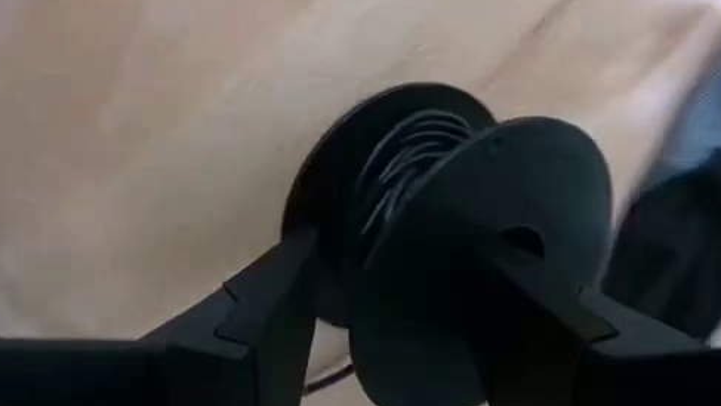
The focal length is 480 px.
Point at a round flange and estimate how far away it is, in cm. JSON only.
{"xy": [520, 185], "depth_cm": 9.7}
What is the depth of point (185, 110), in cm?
8.8
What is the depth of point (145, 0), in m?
0.078
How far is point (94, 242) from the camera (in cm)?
8.8
